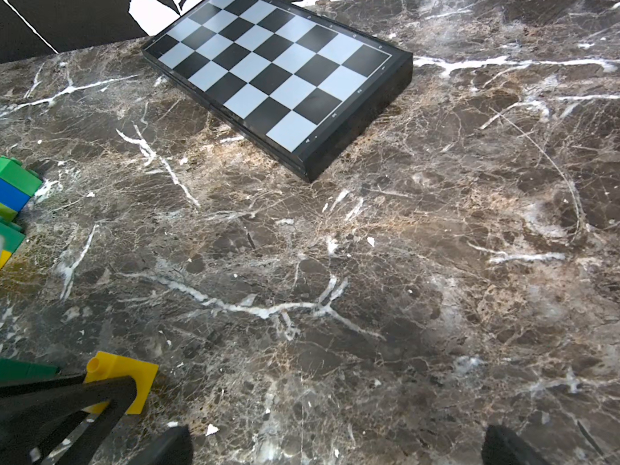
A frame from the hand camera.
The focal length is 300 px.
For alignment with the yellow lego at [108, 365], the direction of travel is left.
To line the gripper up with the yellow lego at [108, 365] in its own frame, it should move 140 mm left and 45 mm down.
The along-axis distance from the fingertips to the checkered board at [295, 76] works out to 262 mm.
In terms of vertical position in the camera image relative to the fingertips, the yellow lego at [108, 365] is further up.
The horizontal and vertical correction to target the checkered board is 39 mm left and 111 mm up.
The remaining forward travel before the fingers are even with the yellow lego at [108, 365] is 77 mm.
